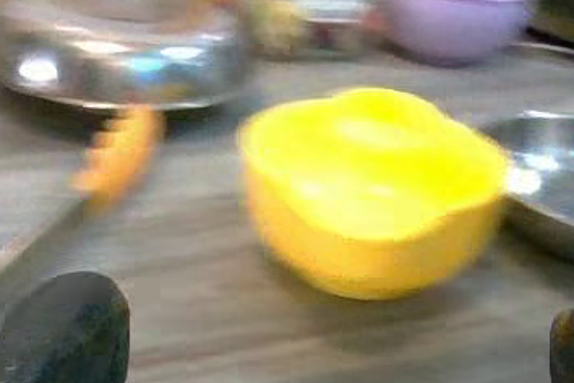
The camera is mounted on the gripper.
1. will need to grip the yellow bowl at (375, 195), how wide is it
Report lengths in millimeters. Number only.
103
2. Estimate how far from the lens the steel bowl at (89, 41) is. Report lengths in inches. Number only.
14
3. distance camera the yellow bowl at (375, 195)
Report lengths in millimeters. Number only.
292
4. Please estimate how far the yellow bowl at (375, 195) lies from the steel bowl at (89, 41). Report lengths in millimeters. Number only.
179
